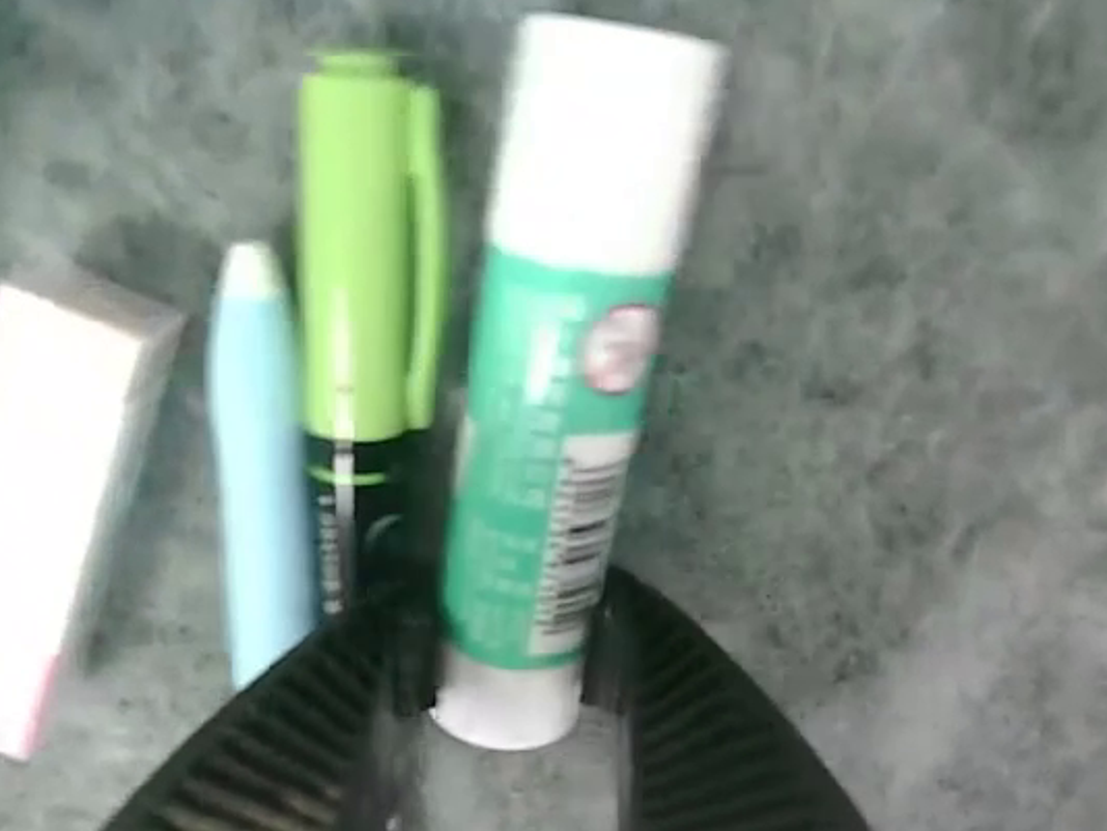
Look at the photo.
Prompt: gripper aperture needed for the green-and-white glue stick @ (566,392)? Use centimeters. No need to be exact.
Response: Approximately 2cm

Prompt: Give me the longest visible dimension of the green-and-white glue stick @ (566,392). Use centimeters. No need to be exact.
Response: Approximately 8cm

Prompt: Looking at this photo, what's the depth of the eraser @ (27,519)? Use centimeters. No need to be exact.
Response: Approximately 11cm

Prompt: The blue pen @ (260,477) to the green-and-white glue stick @ (566,392), how far? Use centimeters. No need to be exact.
Response: Approximately 4cm

